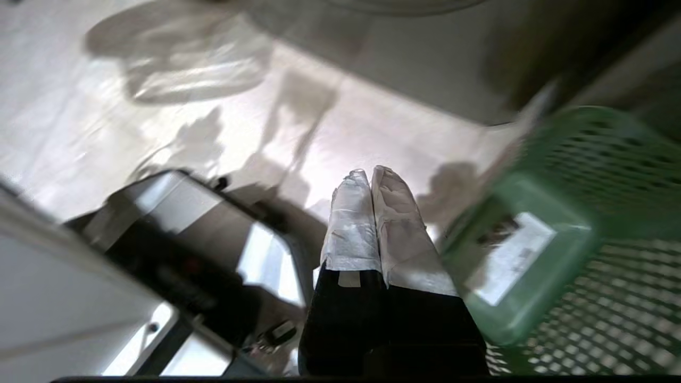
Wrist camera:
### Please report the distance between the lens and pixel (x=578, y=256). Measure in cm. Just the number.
64.3

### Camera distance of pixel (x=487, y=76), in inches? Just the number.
19.4

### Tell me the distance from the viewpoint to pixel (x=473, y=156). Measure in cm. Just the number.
72.9

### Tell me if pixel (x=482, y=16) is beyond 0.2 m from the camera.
Yes

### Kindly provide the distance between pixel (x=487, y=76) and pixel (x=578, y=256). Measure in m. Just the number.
0.403

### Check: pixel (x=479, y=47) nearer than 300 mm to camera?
No

